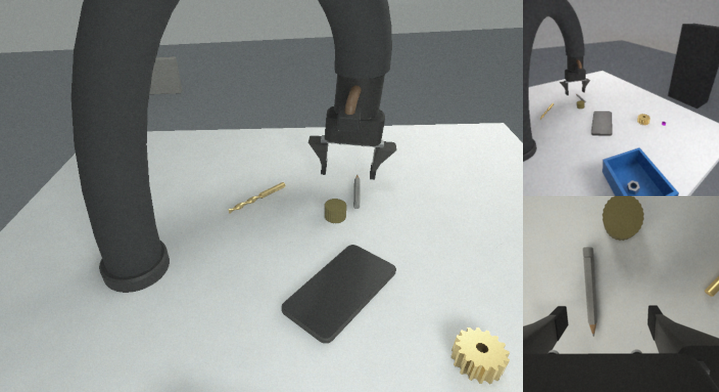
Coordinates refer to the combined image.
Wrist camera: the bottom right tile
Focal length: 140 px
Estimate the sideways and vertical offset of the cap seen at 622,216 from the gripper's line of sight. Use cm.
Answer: 1.3 centimetres right, then 8.2 centimetres up.
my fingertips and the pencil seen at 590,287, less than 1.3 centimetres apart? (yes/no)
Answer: No.
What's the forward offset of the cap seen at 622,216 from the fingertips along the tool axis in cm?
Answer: 0.7 centimetres.
